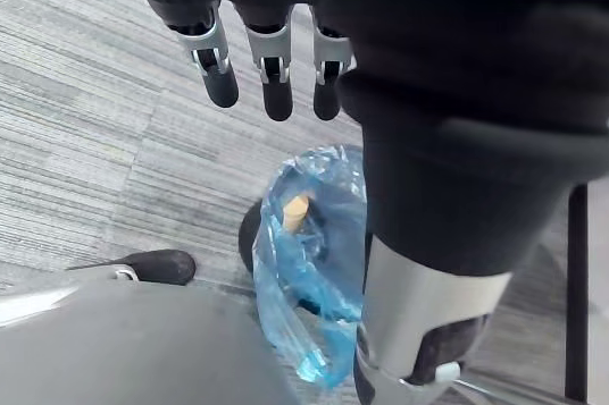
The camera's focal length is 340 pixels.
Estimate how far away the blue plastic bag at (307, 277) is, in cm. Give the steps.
Actual size ≈ 23.3 cm
Edges: (304, 379), (311, 149)
Size in the image = sqrt((311 - 304)^2 + (379 - 149)^2) = 230 px
Depth = focal length * actual size / size in the image = 340 * 23.3 / 230 = 34.4 cm
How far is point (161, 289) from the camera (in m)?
0.235
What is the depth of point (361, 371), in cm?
11.3
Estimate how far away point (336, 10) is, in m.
0.061
